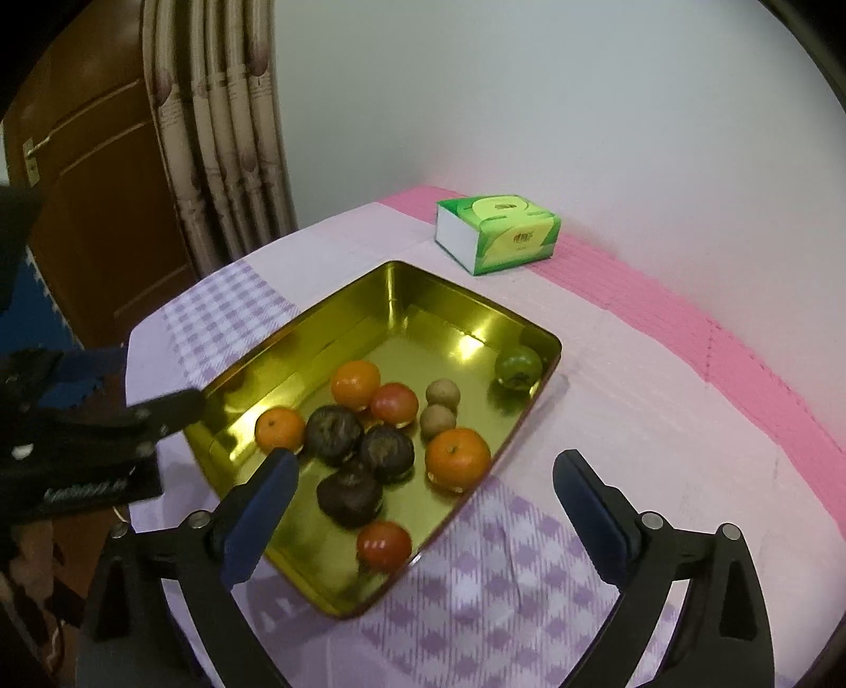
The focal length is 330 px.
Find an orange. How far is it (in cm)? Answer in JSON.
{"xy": [459, 462], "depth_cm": 18.3}
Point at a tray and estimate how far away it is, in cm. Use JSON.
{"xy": [403, 318], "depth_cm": 30.5}
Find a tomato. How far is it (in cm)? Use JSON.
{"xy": [383, 543], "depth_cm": 15.4}
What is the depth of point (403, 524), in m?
0.184
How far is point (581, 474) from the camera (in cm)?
8.7
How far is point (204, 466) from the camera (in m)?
0.162
